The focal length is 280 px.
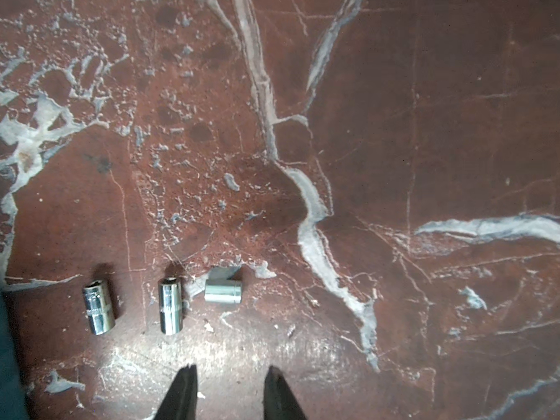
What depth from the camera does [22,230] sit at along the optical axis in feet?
0.44

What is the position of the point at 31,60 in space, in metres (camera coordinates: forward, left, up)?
(0.125, 0.126, 0.071)

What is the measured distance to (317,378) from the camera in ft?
0.53

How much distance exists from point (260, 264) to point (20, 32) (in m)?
0.17

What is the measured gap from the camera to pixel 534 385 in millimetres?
173

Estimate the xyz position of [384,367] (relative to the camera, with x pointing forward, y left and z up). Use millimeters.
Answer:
(164, -55, -80)

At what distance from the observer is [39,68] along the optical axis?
0.13m

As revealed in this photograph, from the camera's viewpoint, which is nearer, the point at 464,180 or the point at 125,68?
the point at 125,68

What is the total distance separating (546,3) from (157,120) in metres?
0.18

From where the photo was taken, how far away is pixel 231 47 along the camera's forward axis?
13.6cm

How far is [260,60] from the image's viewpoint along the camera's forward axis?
138 mm

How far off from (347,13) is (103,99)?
12.3 cm

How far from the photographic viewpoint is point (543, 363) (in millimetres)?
172

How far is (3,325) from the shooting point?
0.13 meters

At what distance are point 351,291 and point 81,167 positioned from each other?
0.16m

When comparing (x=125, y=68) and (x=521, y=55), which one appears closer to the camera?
(x=125, y=68)
